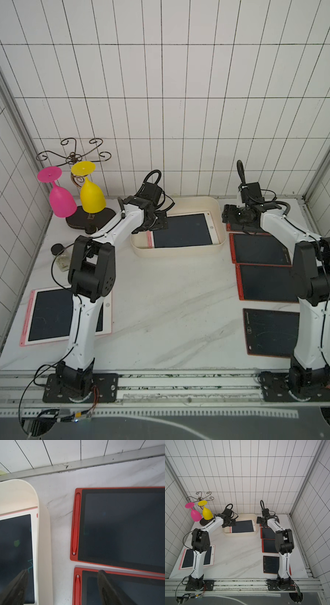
(1) Checking: how far is the red tablet at <134, 590> from my camera right now? Report lengths in cm. Format: JSON
Solution: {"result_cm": 17}
(2) Range to the spot at pixel <15, 596>? Report lengths in cm. Format: JSON
Solution: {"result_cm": 6}
(3) the depth at the spot at pixel <30, 458>? Report lengths in cm. Format: JSON
Solution: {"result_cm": 21}
